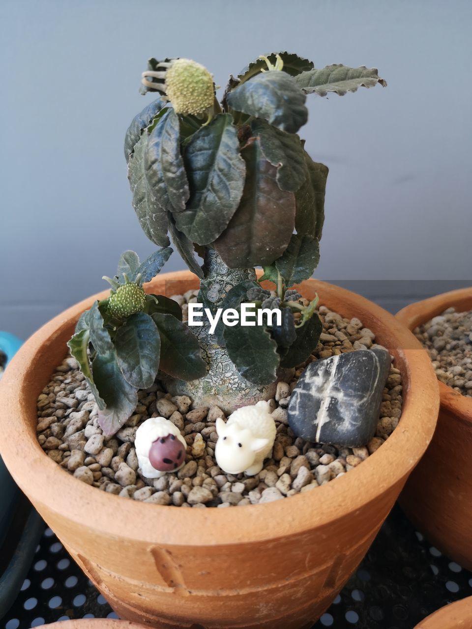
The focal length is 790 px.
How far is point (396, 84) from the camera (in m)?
0.396
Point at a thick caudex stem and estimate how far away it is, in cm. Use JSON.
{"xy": [216, 356], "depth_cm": 31.9}
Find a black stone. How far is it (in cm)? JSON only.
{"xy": [340, 398], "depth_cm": 29.3}
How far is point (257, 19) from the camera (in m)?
0.377
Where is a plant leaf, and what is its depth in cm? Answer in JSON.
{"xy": [258, 215], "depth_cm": 26.9}
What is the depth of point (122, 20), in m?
0.377
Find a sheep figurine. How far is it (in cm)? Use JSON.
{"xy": [245, 439], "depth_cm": 28.0}
